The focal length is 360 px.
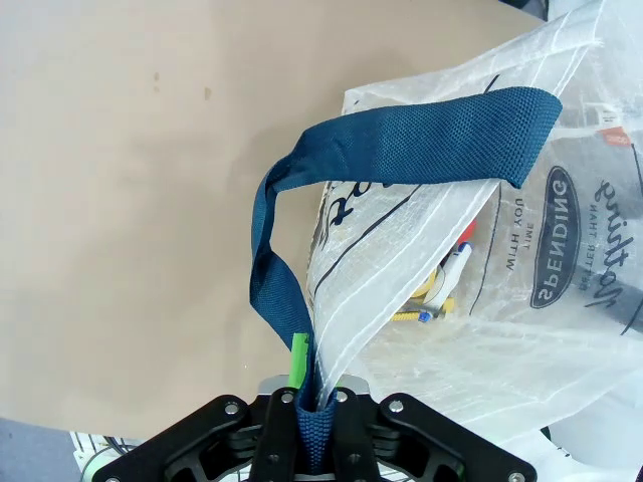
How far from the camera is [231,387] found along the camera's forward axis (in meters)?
0.384

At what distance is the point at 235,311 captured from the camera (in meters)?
0.373

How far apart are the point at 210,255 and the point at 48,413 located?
11.38 inches

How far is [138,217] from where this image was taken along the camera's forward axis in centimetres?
33.1

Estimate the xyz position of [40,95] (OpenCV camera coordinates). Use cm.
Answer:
(-28.3, -15.8, 27.7)

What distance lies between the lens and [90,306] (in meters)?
0.327

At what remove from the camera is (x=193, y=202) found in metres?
0.344

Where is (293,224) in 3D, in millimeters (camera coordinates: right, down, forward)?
(-20, -25, 374)

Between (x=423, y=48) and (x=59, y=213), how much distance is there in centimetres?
44.7

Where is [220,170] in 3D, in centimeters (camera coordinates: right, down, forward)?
(-9.2, -7.8, 34.7)

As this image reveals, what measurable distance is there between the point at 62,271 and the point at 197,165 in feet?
0.591

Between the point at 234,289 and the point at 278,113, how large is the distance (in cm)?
18.6

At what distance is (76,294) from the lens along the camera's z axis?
1.051 ft

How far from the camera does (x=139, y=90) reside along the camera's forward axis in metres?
0.310

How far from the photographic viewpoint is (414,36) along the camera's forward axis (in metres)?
0.376

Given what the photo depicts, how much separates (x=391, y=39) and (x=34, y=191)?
0.426 m

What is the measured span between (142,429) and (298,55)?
45.6cm

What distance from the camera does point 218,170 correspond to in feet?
1.137
